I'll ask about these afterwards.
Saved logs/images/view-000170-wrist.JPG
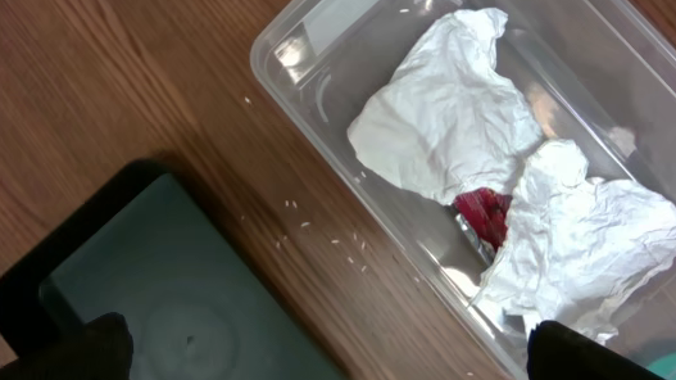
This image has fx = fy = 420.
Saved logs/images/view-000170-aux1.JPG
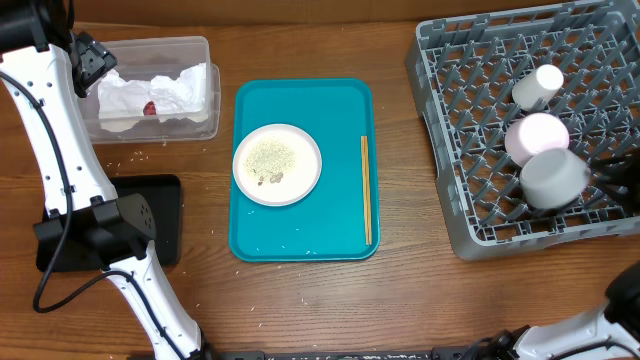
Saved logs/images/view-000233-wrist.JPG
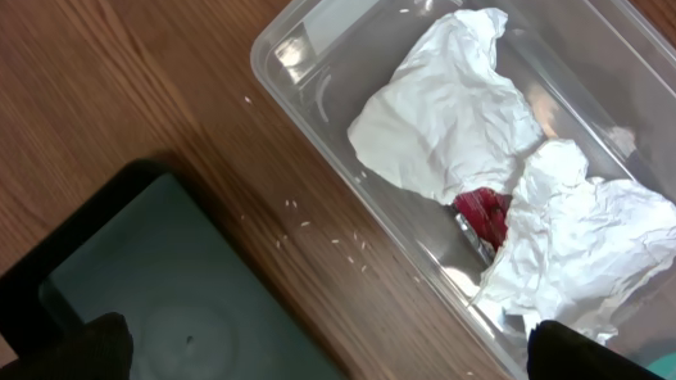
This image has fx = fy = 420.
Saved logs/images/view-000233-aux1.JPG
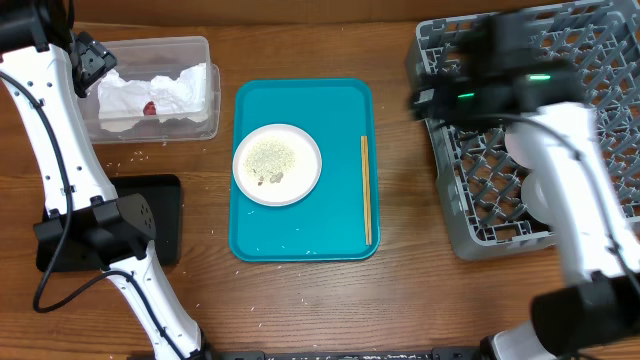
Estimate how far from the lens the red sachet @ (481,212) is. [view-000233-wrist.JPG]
~31.0 centimeters
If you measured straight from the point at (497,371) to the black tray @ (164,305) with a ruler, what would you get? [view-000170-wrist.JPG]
~28.4 centimeters
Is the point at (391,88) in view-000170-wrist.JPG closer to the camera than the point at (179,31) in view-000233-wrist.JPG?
Yes
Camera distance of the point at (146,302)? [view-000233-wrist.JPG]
~35.3 centimeters
